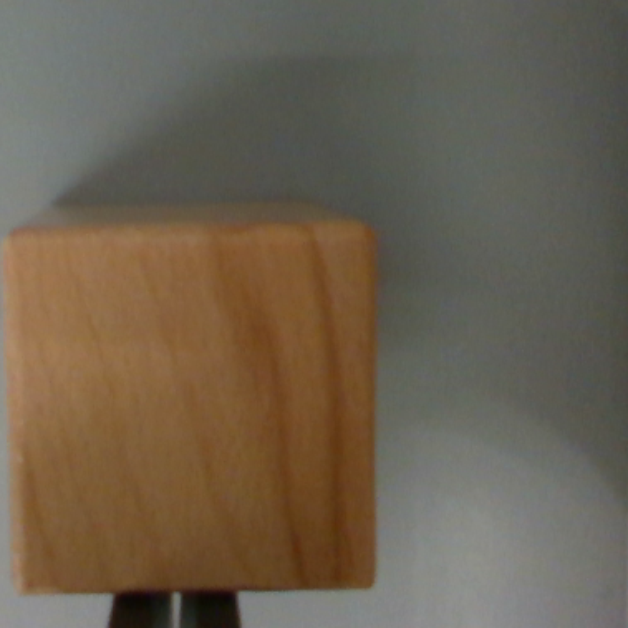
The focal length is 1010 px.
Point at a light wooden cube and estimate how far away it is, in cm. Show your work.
Location: (193, 345)
Endpoints: (9, 400), (373, 395)
Size in pixels = sqrt((373 - 9)^2 + (400 - 395)^2) = 364 px
Physical size: about 4.2 cm
Depth = focal length * physical size / size in pixels = 1010 * 4.2 / 364 = 11.7 cm
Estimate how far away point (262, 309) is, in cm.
11.7
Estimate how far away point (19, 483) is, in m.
0.119
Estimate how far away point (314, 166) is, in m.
0.157
